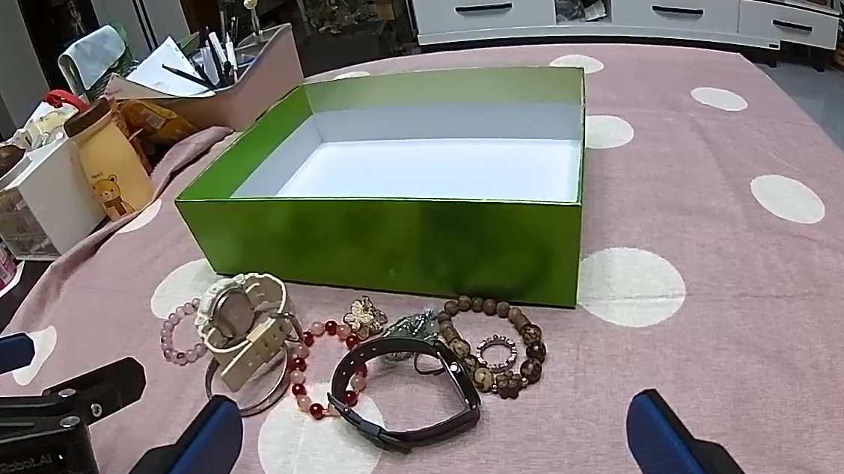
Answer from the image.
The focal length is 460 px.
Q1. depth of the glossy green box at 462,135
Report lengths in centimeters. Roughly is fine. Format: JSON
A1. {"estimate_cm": 42}

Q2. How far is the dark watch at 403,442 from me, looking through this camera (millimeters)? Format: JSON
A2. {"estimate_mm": 208}

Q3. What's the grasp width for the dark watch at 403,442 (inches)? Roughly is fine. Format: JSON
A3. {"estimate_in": 3}

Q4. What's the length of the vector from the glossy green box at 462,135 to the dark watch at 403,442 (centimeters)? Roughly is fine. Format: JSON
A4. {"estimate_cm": 30}

